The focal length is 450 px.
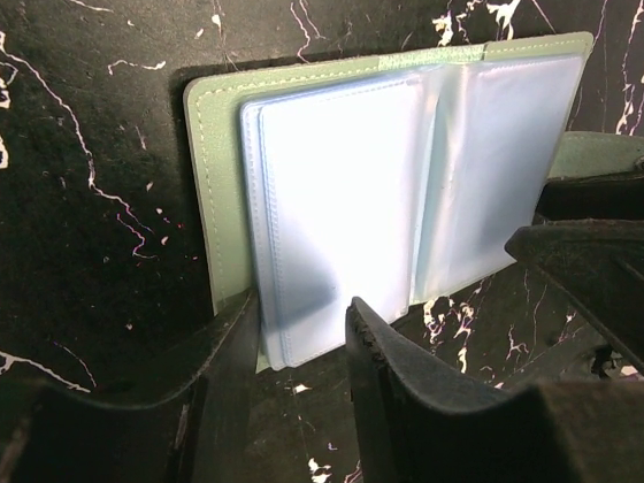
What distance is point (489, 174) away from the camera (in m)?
0.177

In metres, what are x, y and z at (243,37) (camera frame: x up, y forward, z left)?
(0.051, 0.113, 0.020)

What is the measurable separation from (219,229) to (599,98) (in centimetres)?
18.6

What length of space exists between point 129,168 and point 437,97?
0.317 feet

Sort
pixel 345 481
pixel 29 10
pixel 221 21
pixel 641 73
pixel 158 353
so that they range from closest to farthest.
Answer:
pixel 29 10 < pixel 221 21 < pixel 158 353 < pixel 641 73 < pixel 345 481

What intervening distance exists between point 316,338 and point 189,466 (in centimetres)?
10.2

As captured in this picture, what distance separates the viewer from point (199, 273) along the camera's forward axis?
13.6 cm

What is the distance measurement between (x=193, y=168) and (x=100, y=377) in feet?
0.234

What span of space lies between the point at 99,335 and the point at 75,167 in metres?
0.050

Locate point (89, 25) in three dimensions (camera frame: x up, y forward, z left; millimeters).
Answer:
(46, 95, 50)

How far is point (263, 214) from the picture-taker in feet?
0.424

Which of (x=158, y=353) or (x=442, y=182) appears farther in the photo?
(x=442, y=182)

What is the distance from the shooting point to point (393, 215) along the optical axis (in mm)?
158

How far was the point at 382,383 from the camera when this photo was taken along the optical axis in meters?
0.079

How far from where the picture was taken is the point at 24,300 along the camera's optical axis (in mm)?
112

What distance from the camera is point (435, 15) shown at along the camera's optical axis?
0.462 feet

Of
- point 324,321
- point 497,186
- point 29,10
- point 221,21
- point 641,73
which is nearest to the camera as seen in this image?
point 29,10

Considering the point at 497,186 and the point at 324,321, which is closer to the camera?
the point at 324,321

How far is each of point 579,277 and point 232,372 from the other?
0.132m

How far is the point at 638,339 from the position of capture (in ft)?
0.516

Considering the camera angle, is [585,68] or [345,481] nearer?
[585,68]

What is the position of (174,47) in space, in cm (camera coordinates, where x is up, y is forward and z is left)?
(4.6, 10.6, 3.5)

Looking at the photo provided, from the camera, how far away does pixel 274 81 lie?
0.387 feet
